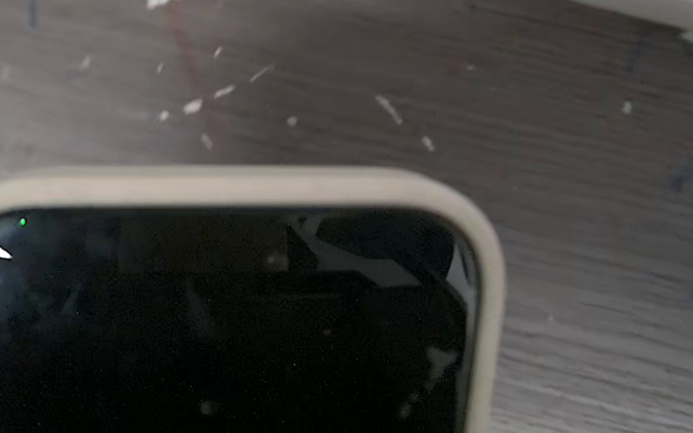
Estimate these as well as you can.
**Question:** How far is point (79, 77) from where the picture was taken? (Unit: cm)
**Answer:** 13.2cm

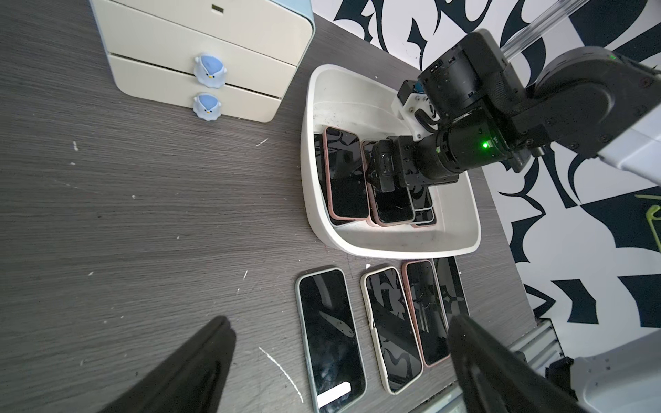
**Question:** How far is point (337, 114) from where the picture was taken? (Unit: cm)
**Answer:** 42.9cm

